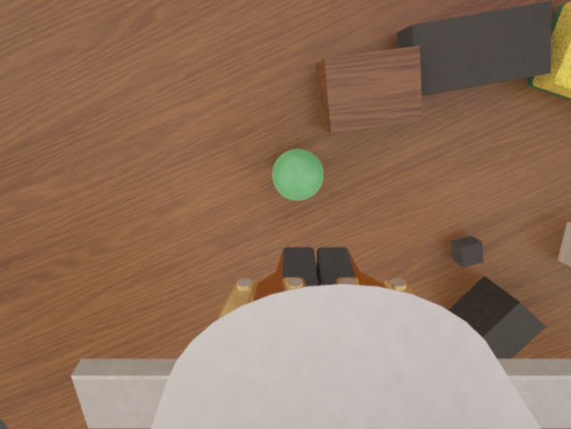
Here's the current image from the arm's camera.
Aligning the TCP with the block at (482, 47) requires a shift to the right.
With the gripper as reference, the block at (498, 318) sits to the right.
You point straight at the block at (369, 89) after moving 4.7 centimetres right and 4.0 centimetres up.
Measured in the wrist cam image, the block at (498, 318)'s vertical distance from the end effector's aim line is 13.4 centimetres down.
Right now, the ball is 15.0 centimetres from the gripper tips.
